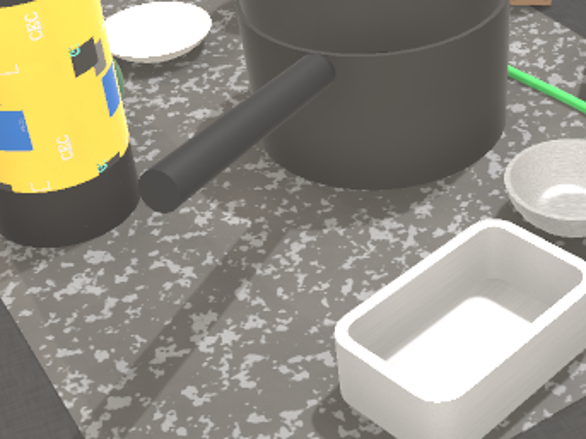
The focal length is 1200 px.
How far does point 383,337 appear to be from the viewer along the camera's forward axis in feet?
1.99

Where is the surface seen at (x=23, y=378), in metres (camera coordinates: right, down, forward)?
(-0.136, 0.080, 0.635)

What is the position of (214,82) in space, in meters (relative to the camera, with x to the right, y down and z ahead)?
(-0.054, -0.096, 0.849)

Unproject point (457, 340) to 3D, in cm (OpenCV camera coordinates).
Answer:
(8.4, 6.2, 61.4)

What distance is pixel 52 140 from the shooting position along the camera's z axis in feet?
2.21

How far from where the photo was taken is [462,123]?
2.345ft

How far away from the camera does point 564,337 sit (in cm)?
58.2

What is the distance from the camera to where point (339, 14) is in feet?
2.73

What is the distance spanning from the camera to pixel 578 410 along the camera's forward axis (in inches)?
22.55

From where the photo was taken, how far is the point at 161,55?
0.85 meters

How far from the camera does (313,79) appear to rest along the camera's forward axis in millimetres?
658

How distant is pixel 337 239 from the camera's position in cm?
69.5
